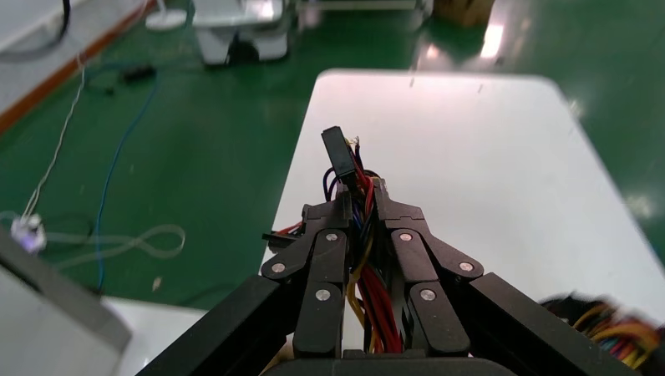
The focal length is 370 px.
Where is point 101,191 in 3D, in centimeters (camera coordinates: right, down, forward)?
(-121.0, 2.0, 191.0)

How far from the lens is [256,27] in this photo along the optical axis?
2.57 m

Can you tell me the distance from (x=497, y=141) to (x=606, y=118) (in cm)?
174.7

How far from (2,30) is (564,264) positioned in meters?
3.57

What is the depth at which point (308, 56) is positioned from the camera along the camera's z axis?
2.76 meters

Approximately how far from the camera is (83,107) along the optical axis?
252.0cm

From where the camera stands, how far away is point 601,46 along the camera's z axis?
263.8 cm

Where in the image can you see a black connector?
(337, 153)

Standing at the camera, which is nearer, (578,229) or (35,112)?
(578,229)

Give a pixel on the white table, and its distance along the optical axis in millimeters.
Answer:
(481, 142), 763 millimeters

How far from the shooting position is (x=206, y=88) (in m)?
2.56

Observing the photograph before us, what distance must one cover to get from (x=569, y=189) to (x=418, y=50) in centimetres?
232.1

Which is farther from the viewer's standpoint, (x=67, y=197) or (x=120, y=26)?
(x=120, y=26)

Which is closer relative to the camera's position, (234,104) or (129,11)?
(234,104)

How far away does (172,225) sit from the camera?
5.621ft

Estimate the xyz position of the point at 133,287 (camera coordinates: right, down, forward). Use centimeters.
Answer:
(-81.8, 41.0, 149.6)

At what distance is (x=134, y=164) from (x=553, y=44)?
2.97 metres

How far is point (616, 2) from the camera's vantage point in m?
3.21

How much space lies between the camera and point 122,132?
2.27 meters
